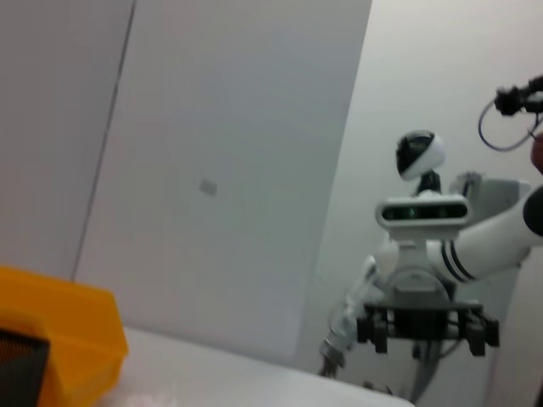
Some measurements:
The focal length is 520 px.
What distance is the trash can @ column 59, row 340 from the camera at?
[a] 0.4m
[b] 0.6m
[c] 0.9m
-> b
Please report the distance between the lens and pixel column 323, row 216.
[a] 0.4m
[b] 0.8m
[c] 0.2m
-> b
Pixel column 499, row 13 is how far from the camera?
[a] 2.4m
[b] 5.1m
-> a
